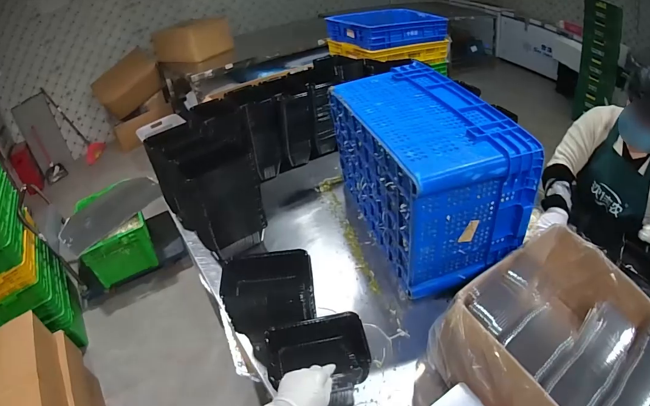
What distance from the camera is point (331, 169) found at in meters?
1.373

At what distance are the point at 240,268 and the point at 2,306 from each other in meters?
1.350

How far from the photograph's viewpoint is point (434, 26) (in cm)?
181.1

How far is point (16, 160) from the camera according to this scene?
8.304 feet

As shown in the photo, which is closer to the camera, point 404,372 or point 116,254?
point 404,372

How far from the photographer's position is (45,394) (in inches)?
33.20

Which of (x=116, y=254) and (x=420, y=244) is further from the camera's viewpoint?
(x=116, y=254)

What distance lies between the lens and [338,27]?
5.949 ft

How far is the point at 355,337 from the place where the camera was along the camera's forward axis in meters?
0.664

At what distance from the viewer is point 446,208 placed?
28.74 inches

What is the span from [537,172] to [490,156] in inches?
5.46

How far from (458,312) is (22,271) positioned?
162.2 cm

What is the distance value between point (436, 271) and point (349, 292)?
0.220 m

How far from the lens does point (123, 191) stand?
190.7cm

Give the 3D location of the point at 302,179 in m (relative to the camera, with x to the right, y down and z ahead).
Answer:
(-0.076, -0.082, 1.303)

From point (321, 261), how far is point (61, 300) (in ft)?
4.632

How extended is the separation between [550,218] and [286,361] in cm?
84.1

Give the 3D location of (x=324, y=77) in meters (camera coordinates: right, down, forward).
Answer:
(0.011, -0.456, 1.308)

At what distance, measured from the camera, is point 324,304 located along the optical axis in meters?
0.869

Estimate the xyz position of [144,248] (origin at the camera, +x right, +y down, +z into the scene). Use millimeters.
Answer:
(-938, 224, 1781)
